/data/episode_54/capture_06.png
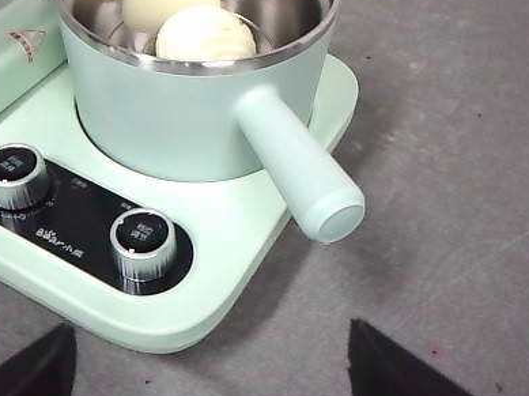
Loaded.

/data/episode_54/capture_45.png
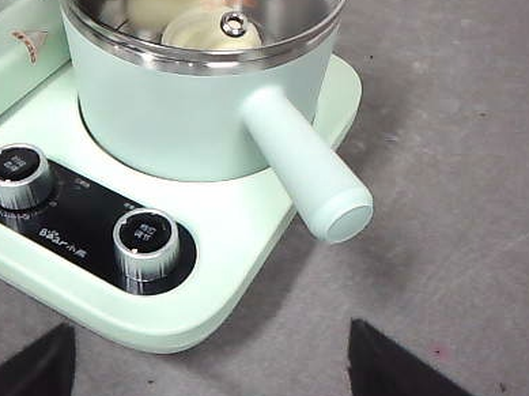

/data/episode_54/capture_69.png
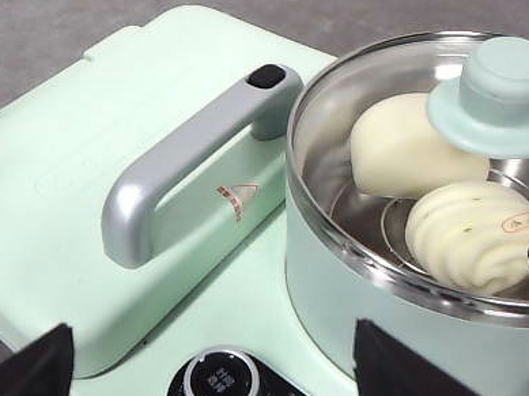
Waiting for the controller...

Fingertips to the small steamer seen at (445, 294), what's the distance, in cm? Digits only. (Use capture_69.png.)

12

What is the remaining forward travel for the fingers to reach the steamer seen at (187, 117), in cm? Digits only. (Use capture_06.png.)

20

